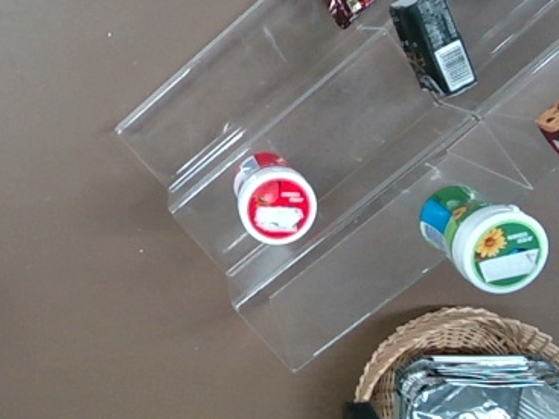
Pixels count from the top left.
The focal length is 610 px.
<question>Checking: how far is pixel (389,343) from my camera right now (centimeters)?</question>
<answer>About 61.3 centimeters</answer>
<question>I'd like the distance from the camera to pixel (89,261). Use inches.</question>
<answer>About 22.6 inches</answer>
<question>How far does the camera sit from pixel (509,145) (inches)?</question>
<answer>About 21.4 inches</answer>
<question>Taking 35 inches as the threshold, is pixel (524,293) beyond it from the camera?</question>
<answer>No</answer>
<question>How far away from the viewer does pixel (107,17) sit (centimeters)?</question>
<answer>About 51.5 centimeters</answer>
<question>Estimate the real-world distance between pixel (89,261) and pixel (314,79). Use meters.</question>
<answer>About 0.276 meters</answer>
